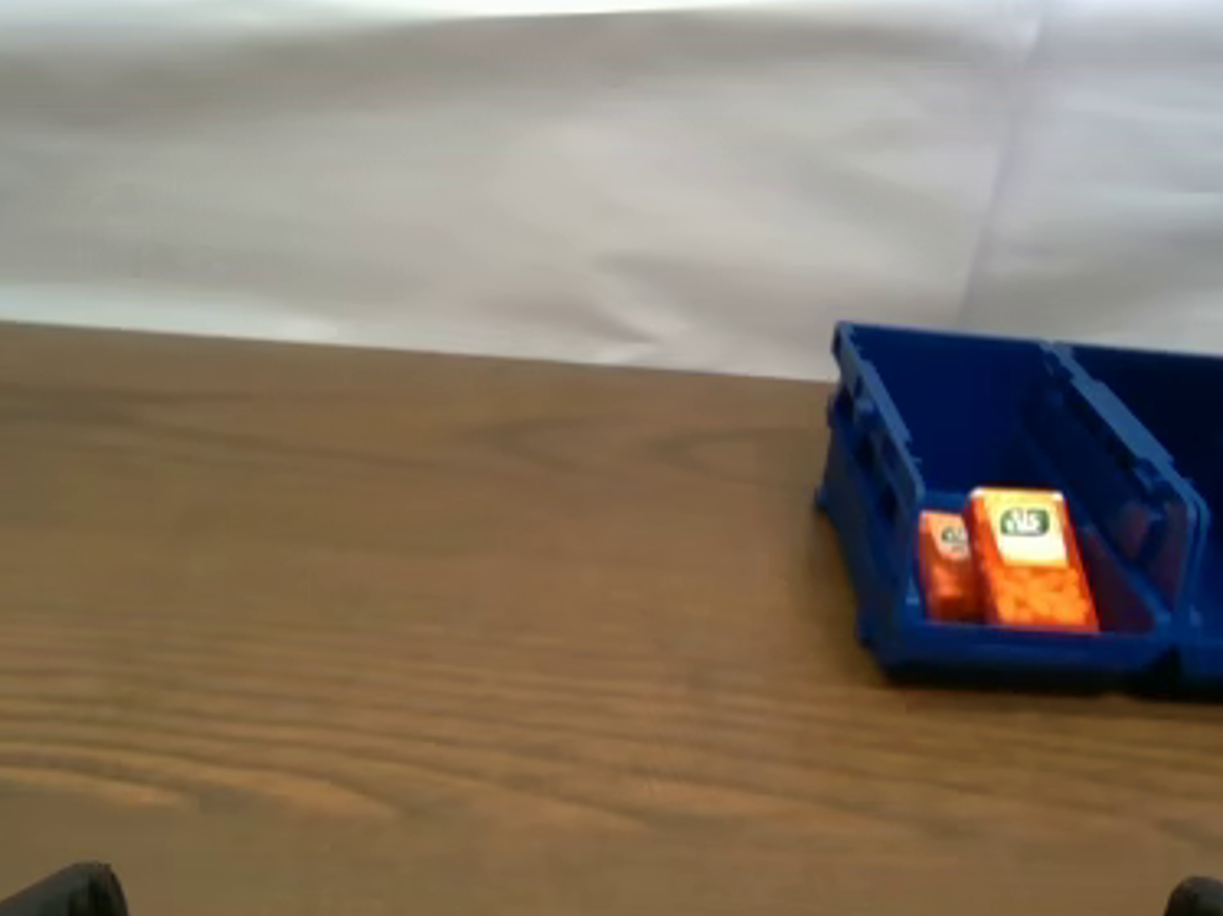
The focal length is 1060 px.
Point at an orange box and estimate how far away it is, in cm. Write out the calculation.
Position in the image: (1031, 577)
Opposite edges: (980, 571), (1076, 552)
Size in pixels = sqrt((1076 - 980)^2 + (571 - 552)^2) = 98 px
True size ≈ 3.7 cm
Distance = focal length * true size / size in pixels = 1060 * 3.7 / 98 = 40.0 cm
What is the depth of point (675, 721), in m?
0.36
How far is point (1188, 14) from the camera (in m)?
0.51
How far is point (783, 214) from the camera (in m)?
0.56
